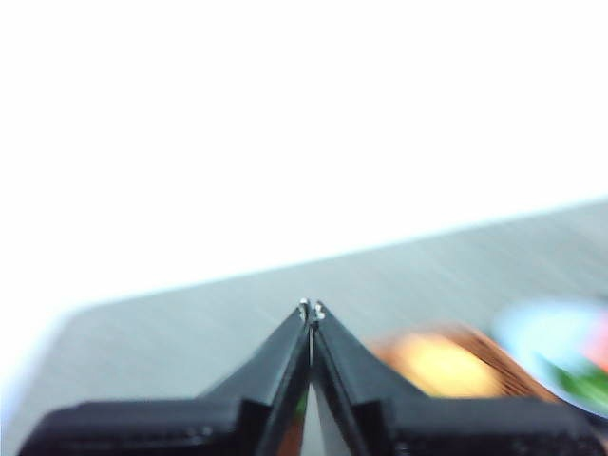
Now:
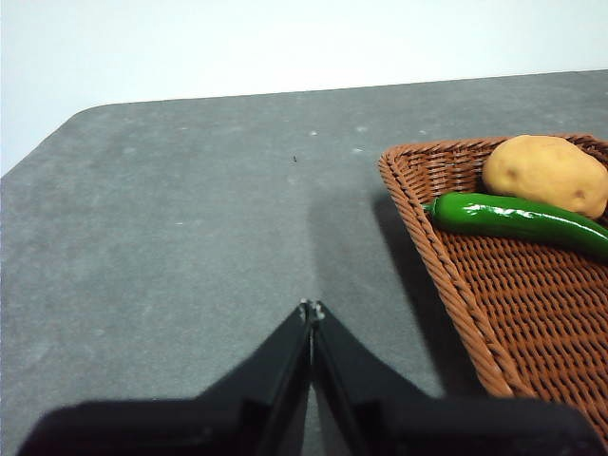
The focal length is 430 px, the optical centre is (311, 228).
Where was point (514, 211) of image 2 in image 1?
hidden
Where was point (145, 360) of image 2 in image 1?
out of view
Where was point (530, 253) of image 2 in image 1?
hidden
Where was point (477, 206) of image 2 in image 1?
hidden
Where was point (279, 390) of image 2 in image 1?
on the gripper
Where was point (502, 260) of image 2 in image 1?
hidden
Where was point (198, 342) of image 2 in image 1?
out of view
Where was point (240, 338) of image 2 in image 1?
out of view
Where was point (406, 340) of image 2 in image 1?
out of view
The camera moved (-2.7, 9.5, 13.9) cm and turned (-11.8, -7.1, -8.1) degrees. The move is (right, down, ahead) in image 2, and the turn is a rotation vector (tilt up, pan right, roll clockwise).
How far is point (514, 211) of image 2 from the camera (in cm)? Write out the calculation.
In image 1: hidden, so can't triangulate
Depth ≈ 31.9 cm
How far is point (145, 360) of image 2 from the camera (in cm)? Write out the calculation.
In image 1: out of view, so can't triangulate
Depth ≈ 26.7 cm
